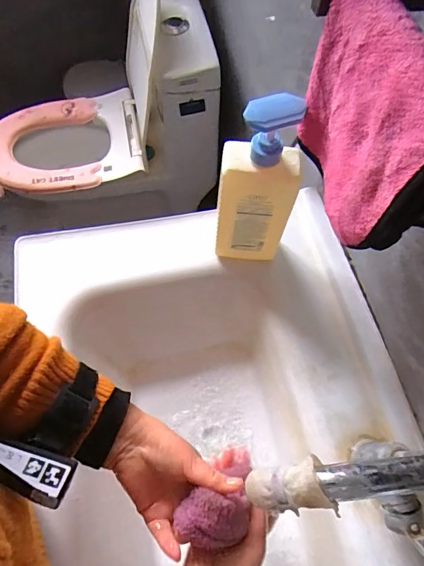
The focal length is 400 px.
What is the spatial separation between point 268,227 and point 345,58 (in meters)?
0.234

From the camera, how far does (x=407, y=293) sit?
17.90 inches

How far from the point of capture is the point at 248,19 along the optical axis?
3.440 feet

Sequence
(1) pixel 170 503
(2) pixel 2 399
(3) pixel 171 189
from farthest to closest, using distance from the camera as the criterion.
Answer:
(3) pixel 171 189 > (1) pixel 170 503 > (2) pixel 2 399

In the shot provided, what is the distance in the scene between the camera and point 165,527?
37.9 cm

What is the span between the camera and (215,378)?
65.1 cm

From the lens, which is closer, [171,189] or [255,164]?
[255,164]

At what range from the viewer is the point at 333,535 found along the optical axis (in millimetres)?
472

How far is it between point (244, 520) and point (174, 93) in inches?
36.20

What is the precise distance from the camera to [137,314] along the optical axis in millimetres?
617

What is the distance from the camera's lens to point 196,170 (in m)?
1.195

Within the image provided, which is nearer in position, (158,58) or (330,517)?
(330,517)

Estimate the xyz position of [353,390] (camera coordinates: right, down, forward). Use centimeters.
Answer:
(18.8, 14.1, 52.1)

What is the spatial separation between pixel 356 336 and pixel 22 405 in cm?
41.9

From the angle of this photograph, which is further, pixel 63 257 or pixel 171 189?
pixel 171 189

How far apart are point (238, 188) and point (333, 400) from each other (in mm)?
306

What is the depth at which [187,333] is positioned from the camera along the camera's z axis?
64.5 centimetres

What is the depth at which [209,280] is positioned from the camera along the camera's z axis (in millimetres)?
617

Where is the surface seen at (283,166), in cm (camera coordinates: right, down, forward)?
(7.8, -12.7, 42.4)

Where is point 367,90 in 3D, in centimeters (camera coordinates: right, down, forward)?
(11.6, -14.4, 28.6)

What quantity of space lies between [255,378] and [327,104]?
434 mm

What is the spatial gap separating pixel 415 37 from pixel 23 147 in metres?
1.361

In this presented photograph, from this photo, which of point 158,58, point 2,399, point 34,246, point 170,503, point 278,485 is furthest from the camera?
point 158,58
